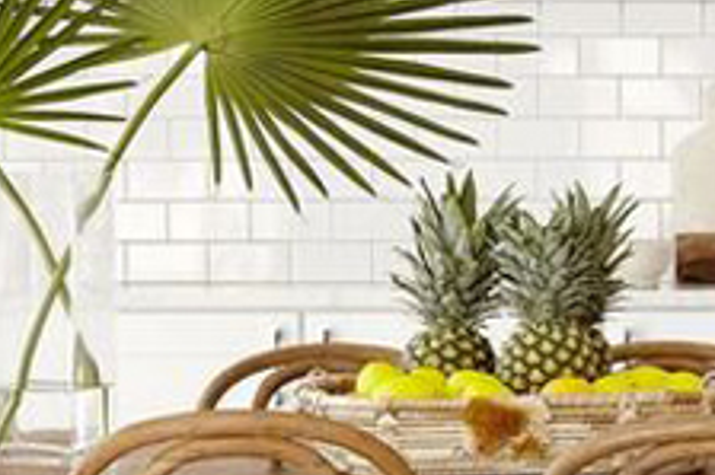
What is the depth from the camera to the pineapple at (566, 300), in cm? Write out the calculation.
Edge pixels: (576, 185), (576, 378)
Actual size parallel to the image plane: about 25.6 cm
Size in pixels = 378 - 185 = 193 px
Focal length: about 3010 px
Depth = focal length * actual size / size in pixels = 3010 * 25.6 / 193 = 399.3 cm
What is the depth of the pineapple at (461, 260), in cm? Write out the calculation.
Edge pixels: (468, 171), (443, 371)
Actual size parallel to the image plane: about 26.9 cm
Size in pixels = sqrt((468 - 443)^2 + (371 - 171)^2) = 202 px
Depth = focal length * actual size / size in pixels = 3010 * 26.9 / 202 = 400.8 cm
